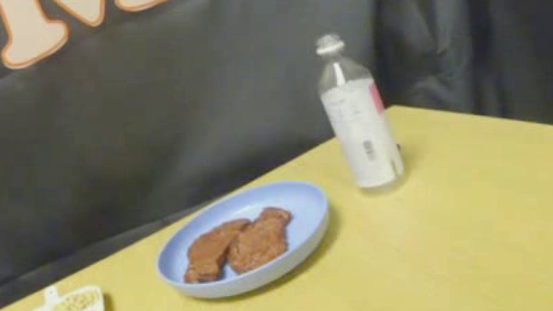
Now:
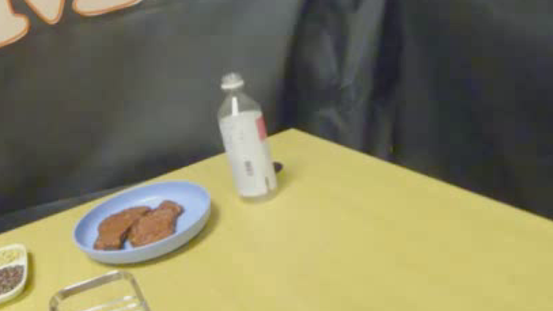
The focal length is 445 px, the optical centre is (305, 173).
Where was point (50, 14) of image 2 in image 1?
[91, 15]
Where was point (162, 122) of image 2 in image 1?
[246, 119]
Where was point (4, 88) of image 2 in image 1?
[54, 107]
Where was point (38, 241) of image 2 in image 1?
[116, 278]
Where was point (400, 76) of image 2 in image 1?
[491, 38]
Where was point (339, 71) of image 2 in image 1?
[431, 35]
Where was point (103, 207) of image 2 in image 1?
[192, 226]
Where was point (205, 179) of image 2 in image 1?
[314, 175]
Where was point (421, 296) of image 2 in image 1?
out of view
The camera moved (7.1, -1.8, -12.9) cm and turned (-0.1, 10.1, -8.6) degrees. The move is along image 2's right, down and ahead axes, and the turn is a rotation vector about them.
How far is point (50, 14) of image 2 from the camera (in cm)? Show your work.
Match in image 1: (91, 15)
Lens distortion: too large to triangulate
Depth ≈ 73.8 cm
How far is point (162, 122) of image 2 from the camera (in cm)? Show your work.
Match in image 1: (246, 119)
Lens distortion: too large to triangulate
Depth ≈ 93.2 cm
